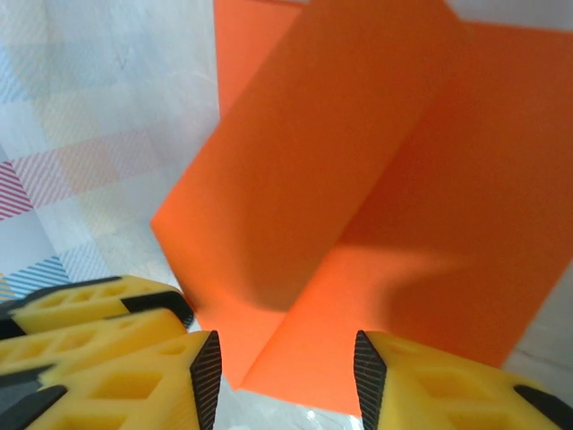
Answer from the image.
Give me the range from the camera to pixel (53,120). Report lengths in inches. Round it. 10
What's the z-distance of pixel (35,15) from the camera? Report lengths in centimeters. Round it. 20
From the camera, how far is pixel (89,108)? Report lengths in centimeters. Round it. 20
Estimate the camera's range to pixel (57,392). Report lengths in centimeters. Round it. 6
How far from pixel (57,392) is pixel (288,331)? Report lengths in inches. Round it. 3
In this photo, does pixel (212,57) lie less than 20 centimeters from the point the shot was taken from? Yep
